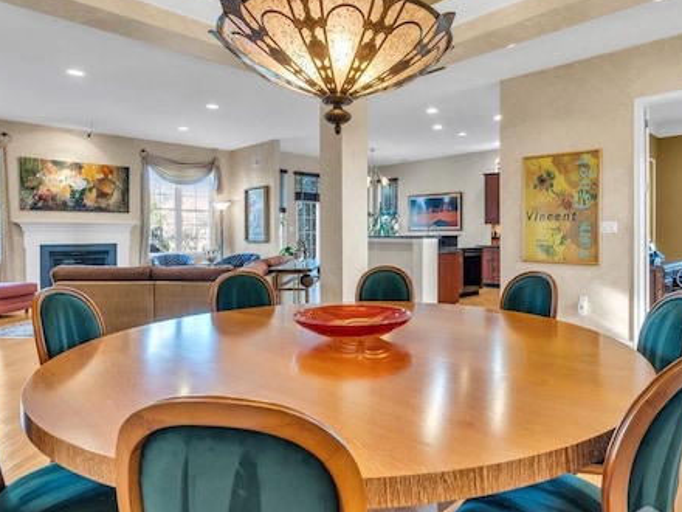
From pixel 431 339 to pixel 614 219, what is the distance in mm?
3223

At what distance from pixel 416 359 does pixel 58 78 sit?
17.8 ft

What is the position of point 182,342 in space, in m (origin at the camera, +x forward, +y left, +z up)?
(1.68, 0.53, -0.29)

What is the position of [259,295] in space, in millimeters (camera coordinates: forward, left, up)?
(2694, 442, -218)

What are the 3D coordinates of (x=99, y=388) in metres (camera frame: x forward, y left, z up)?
(1.19, 0.57, -0.31)

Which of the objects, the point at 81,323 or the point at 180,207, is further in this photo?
the point at 180,207

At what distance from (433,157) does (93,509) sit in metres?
9.25

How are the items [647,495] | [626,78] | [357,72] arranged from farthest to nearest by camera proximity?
[626,78], [357,72], [647,495]

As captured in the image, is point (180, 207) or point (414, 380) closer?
point (414, 380)

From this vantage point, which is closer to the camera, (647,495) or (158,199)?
(647,495)

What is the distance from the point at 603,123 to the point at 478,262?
4.64 metres

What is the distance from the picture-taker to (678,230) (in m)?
6.89

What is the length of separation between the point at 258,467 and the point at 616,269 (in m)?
4.23

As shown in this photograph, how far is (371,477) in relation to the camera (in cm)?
74

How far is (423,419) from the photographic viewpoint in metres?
0.95

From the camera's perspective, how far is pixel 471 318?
6.62ft

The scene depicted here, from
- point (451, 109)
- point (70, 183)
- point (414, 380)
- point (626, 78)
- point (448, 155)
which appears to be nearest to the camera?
point (414, 380)

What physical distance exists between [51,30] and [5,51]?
90 centimetres

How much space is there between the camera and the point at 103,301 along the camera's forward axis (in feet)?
16.2

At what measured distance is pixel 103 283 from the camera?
16.2 ft

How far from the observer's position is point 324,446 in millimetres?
593

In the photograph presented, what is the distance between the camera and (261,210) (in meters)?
8.66

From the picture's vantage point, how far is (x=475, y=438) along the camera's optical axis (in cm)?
86
